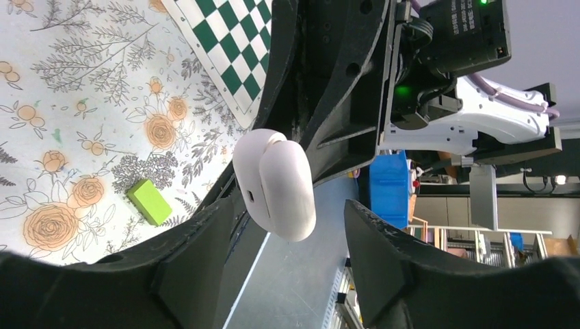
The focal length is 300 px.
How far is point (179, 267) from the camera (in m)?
0.073
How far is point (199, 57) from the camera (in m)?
0.414
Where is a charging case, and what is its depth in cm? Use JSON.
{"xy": [271, 160], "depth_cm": 12.8}
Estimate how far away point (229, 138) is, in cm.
46.2
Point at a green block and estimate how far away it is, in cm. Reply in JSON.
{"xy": [143, 195], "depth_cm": 31.8}
